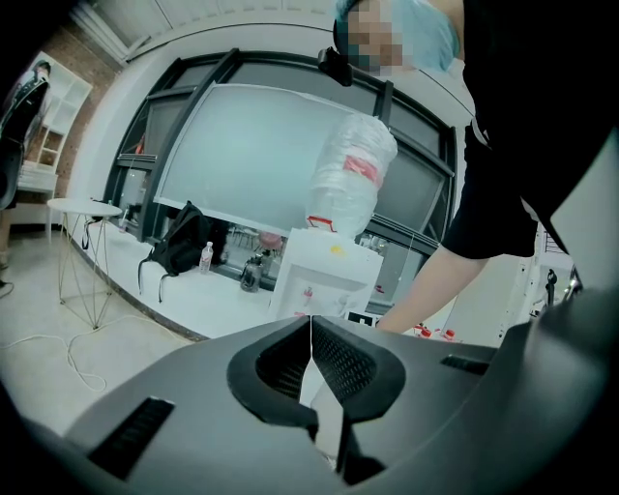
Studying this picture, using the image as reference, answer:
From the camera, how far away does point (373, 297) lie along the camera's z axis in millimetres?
1592

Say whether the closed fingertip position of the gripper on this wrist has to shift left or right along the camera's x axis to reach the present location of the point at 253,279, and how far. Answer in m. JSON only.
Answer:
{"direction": "left", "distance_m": 0.392}

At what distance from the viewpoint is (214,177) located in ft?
3.328

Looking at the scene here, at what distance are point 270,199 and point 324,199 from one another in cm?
73.6

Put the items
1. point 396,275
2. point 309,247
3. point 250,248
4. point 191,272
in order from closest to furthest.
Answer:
point 309,247 < point 191,272 < point 250,248 < point 396,275

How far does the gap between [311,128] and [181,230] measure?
50.66 inches

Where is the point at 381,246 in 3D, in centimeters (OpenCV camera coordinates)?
(75.7, 0.3, 148.1)

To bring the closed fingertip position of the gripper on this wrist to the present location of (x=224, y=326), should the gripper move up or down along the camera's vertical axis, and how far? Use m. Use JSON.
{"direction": "down", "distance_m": 0.436}

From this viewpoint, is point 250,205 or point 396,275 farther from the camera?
point 396,275

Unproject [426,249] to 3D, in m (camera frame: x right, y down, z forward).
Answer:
(1.080, 0.040, 1.167)

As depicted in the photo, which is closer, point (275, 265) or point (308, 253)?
point (308, 253)

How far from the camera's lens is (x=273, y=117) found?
3.285 feet

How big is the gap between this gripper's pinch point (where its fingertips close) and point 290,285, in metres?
0.347

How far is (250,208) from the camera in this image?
1.080 metres

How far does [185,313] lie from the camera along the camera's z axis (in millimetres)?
714

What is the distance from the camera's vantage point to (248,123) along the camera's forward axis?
3.229 feet

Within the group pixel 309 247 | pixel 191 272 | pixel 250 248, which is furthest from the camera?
pixel 250 248

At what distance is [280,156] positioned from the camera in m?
1.053

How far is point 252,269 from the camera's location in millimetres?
911

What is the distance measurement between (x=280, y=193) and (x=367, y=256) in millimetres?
885

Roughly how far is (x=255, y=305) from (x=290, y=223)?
64.3cm

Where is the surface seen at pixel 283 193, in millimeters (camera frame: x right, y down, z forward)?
(-214, -406, 1091)

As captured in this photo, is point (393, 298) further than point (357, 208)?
Yes

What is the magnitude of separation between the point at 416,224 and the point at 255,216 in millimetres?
1526

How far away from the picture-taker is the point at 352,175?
44.4cm

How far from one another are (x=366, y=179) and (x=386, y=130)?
240 millimetres

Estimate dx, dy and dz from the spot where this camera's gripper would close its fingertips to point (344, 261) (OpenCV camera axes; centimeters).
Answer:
(9.4, -0.5, 32.5)
